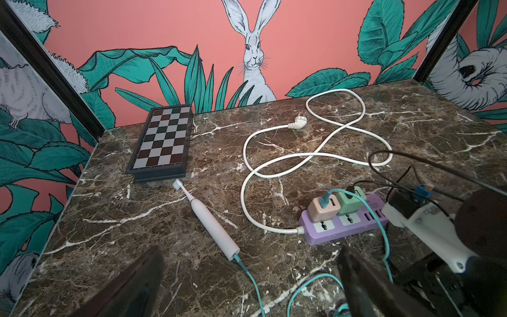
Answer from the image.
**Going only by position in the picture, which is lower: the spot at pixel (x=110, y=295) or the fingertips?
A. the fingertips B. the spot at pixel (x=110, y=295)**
B

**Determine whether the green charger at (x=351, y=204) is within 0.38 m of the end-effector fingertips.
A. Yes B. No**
A

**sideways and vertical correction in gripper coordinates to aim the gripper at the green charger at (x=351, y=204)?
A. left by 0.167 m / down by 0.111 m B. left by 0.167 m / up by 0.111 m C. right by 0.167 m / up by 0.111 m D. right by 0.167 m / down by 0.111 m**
D

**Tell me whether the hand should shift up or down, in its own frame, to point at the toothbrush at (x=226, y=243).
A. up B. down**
B

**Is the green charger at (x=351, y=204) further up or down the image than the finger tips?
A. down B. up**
B

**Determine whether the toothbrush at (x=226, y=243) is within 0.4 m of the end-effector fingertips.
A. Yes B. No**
A

